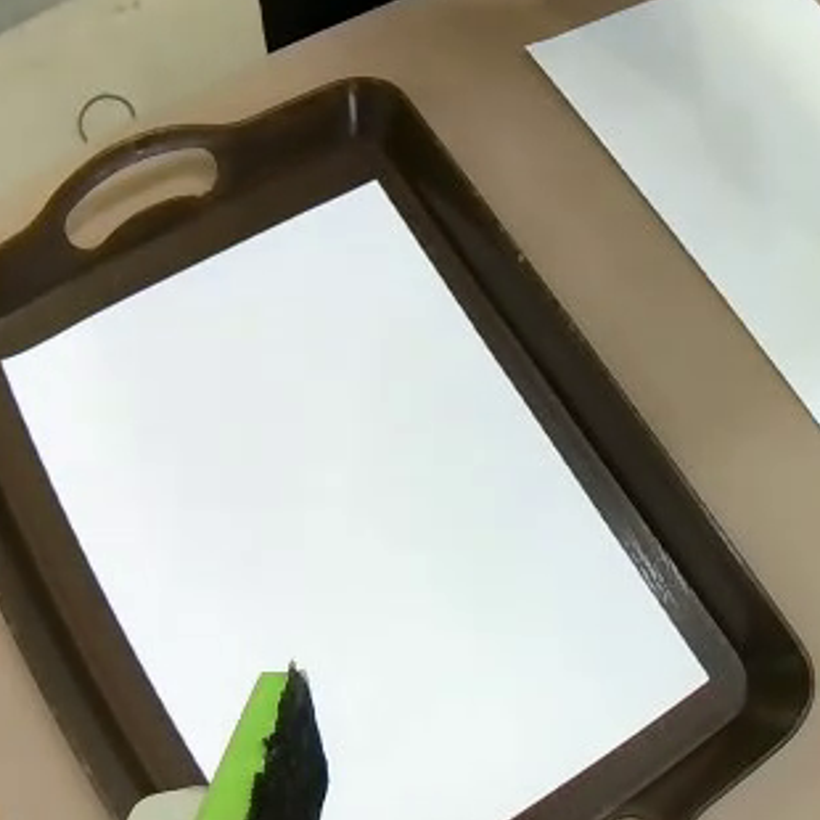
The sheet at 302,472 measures 8.3 inches across.
